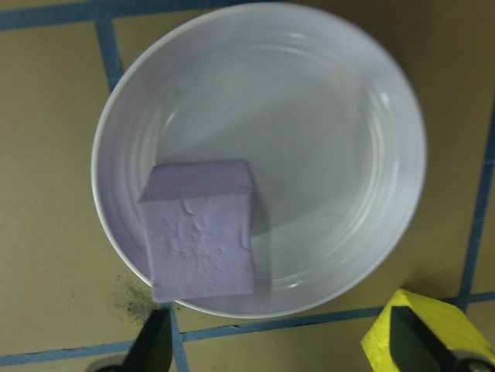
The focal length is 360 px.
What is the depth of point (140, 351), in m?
0.11
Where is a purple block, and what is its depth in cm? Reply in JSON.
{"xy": [195, 205], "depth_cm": 17.6}
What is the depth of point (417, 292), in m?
0.29
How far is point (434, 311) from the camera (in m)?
0.27
